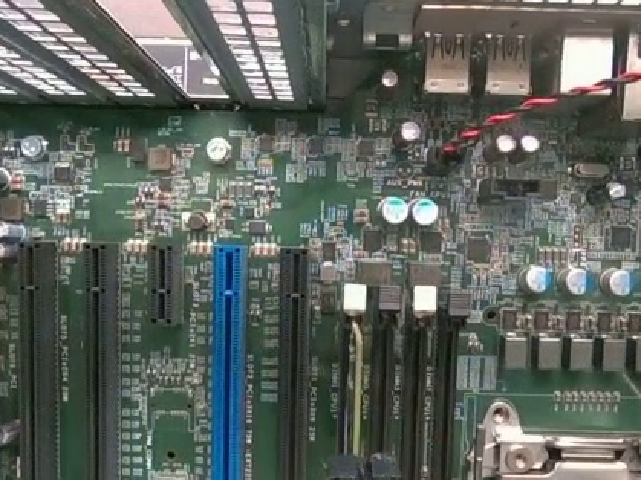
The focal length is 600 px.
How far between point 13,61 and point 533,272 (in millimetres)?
154

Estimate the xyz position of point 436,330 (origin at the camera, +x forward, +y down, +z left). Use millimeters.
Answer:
(190, 29, -37)

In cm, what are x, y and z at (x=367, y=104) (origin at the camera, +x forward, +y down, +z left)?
(19.3, -4.2, -1.5)

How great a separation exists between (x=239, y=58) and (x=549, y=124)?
10.5 centimetres

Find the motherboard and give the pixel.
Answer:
(147, 407)

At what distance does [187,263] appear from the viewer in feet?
0.64

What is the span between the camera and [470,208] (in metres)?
0.19

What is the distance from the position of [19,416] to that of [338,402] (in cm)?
10.5

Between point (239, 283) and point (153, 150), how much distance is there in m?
0.05

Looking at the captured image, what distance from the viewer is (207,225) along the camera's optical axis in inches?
7.55

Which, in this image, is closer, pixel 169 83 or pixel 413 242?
pixel 169 83

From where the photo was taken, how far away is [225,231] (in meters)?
0.19

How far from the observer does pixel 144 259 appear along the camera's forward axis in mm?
194

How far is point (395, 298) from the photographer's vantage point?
0.569ft

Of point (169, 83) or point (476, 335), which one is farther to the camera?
point (476, 335)

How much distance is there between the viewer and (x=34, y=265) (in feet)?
0.61

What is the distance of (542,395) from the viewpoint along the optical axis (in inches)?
7.58

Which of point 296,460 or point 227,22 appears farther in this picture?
point 296,460
